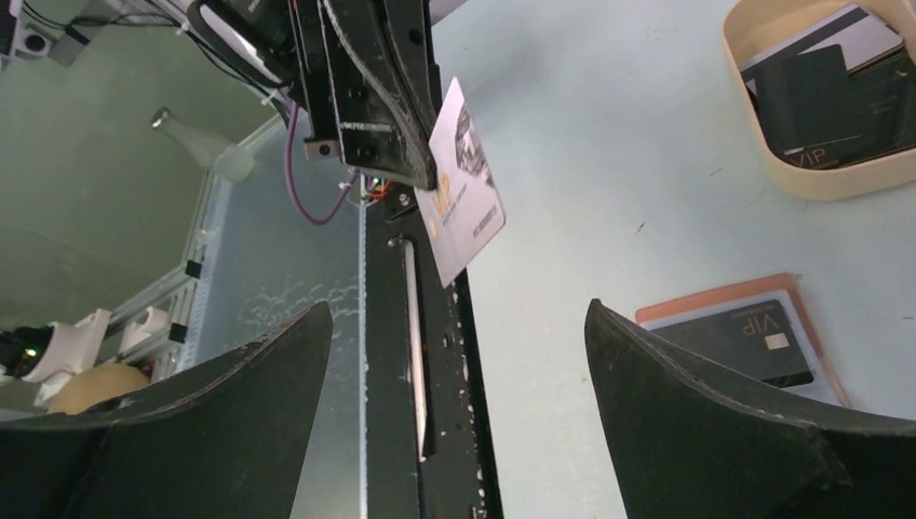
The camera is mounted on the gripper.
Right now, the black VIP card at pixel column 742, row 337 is 9 in from the gripper tips.
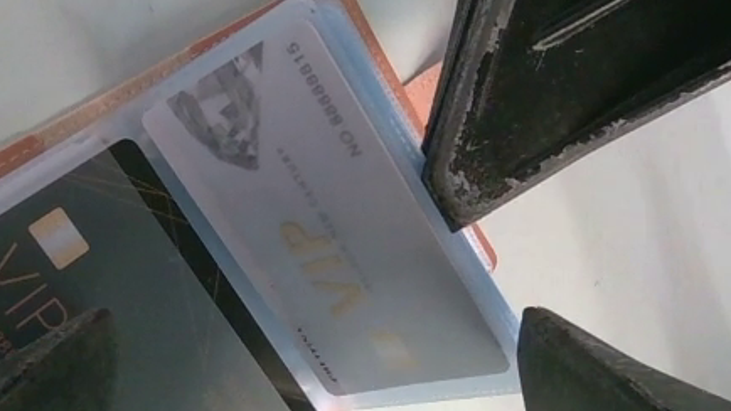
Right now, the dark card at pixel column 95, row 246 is 2 in from the gripper tips.
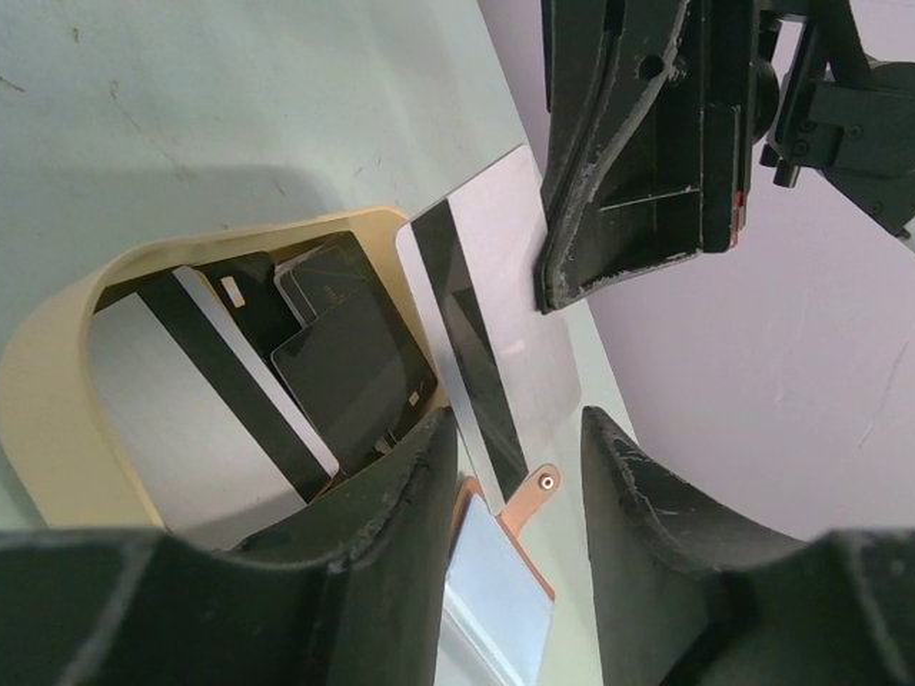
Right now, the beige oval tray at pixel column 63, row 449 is 4 in from the gripper tips.
